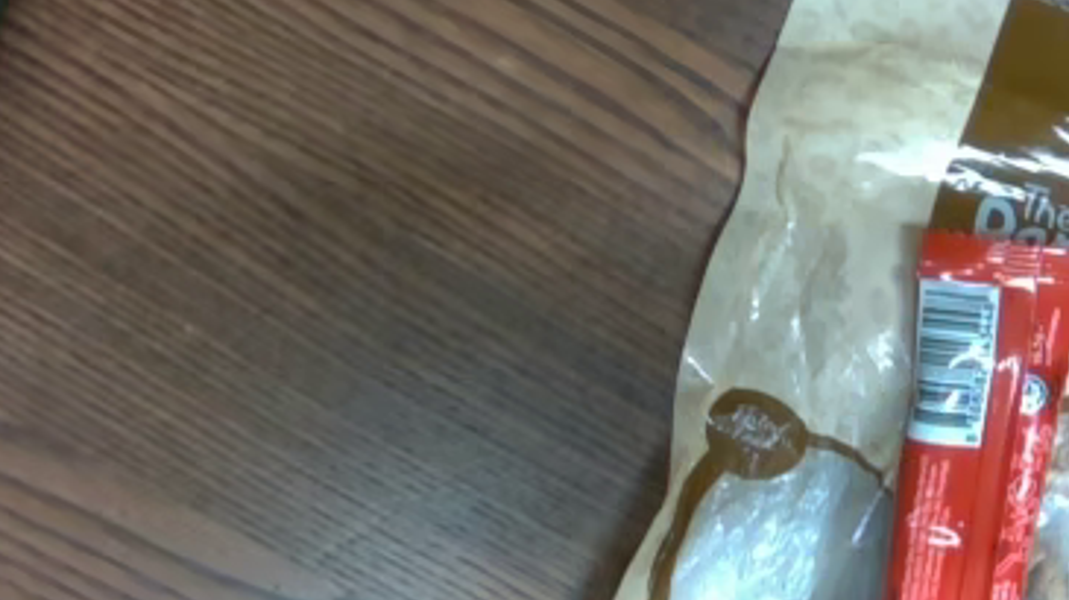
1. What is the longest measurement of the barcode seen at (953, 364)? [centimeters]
3 centimeters
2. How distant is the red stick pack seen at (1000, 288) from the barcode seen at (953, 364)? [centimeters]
2 centimeters
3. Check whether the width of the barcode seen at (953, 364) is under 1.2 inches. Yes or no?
yes
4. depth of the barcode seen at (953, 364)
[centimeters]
19 centimeters
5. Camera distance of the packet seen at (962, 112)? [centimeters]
20 centimeters
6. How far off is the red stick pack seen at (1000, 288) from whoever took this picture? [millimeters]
186 millimeters
